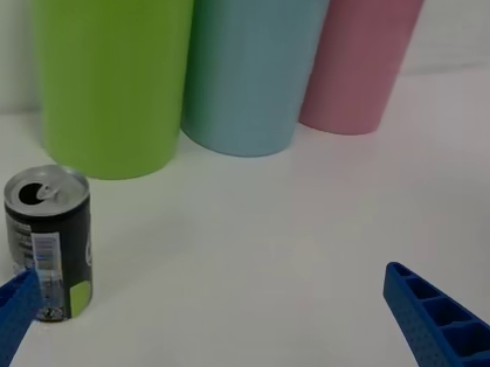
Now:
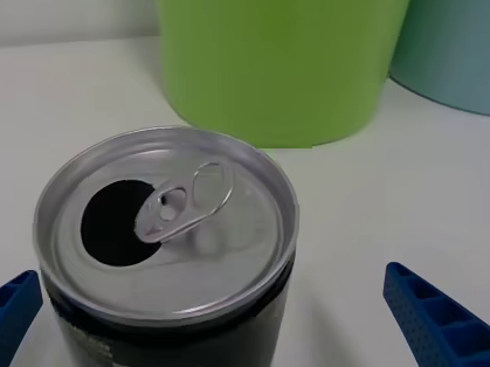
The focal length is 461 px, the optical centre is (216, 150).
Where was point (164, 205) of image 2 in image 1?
[46, 189]
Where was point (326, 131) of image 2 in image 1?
[143, 167]
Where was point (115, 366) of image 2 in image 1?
[31, 234]
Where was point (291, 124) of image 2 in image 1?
[121, 164]
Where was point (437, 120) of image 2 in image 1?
[211, 159]
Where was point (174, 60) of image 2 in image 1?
[52, 130]
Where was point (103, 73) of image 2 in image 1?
[4, 137]
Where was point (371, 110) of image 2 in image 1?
[170, 154]
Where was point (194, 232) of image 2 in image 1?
[56, 195]
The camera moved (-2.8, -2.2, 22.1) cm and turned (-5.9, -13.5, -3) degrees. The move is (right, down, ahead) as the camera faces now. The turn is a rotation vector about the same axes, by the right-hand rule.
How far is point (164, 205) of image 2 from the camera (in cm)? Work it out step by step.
Same point in image 1: (46, 189)
Lens distortion: small
With the camera's turn undone = (46, 189) rotated by (5.9, 13.5, 3) degrees = (161, 135)
Parallax in y = 135 - 205 = -70 px
Pixels from centre = 135 - 150 = -15 px
Depth = (focal length * move down - pixels from centre * move ahead) / parallax = (461 * (-2.2) - (-15) * 22.1) / (-70) = (-1014.2 - (-331.5)) / (-70) = -682.7 / (-70) = 9.8 cm
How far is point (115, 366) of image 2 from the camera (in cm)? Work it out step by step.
Same point in image 1: (31, 234)
Lens distortion: small
With the camera's turn undone = (31, 234) rotated by (5.9, 13.5, 3) degrees = (147, 176)
Parallax in y = 176 - 366 = -190 px
Pixels from centre = 176 - 150 = 26 px
Depth = (focal length * move down - pixels from centre * move ahead) / parallax = (461 * (-2.2) - 26 * 22.1) / (-190) = (-1014.2 - 574.6) / (-190) = -1588.8 / (-190) = 8.4 cm
